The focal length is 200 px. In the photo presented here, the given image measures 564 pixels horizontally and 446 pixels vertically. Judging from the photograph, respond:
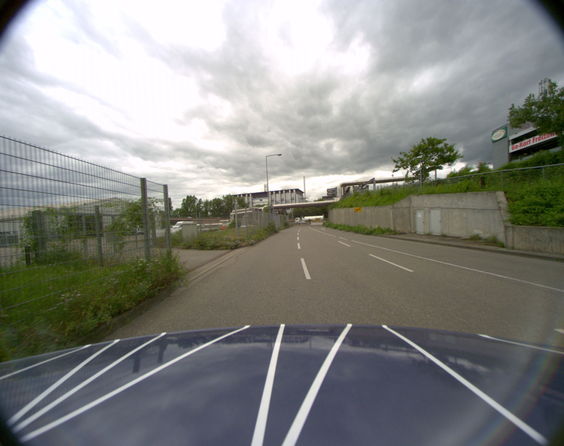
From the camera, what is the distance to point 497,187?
1087 centimetres

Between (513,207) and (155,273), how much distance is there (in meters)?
13.9

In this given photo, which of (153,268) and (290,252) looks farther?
(290,252)

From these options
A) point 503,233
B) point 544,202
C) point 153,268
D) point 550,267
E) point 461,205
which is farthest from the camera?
point 461,205

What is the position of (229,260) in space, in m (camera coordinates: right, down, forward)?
(-2.38, 1.57, 8.76)

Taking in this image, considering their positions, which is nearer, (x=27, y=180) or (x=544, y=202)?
(x=27, y=180)

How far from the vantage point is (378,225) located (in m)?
19.4

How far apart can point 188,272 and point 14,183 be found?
5050 millimetres

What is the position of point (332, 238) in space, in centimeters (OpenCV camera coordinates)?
(409, 112, 1640)

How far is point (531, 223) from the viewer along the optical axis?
7.73 meters

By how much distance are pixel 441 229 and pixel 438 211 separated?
1281 mm

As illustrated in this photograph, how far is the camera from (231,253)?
11062mm

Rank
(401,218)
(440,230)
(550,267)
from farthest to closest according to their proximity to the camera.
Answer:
(401,218) > (440,230) > (550,267)

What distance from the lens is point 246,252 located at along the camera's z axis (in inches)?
439

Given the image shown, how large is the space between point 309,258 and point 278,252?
269 centimetres

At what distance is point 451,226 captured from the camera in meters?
13.1

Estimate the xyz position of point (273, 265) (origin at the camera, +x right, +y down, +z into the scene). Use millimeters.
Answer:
(-363, 1565, 7654)

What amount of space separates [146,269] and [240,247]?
7725 millimetres

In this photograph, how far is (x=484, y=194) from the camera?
10.9 metres

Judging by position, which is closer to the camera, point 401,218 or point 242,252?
point 242,252

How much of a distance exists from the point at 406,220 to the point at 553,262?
35.9ft

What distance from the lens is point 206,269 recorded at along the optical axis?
23.6ft

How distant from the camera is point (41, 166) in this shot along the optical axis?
8.70 feet
